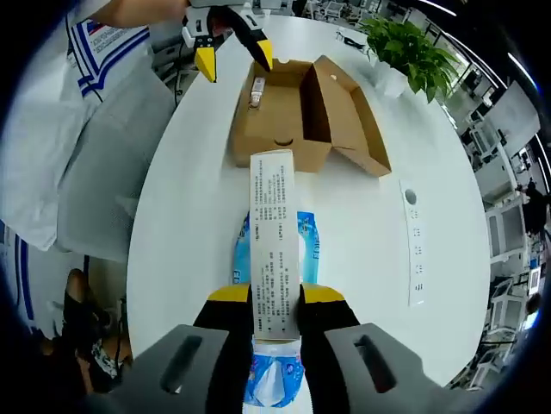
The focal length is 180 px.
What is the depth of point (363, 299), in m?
0.266
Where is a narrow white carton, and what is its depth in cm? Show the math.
Pixel: (274, 235)
Edge pixels: (251, 245), (297, 244)
Size in pixels = √((297 − 251)² + (245 − 244)²) = 46 px
Actual size ≈ 2.5 cm
Distance = focal length × actual size / size in pixels = 180 × 2.5 / 46 = 9.8 cm
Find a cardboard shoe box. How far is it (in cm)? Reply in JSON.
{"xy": [312, 111], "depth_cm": 35.8}
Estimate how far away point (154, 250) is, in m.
0.268
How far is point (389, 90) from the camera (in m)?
0.470
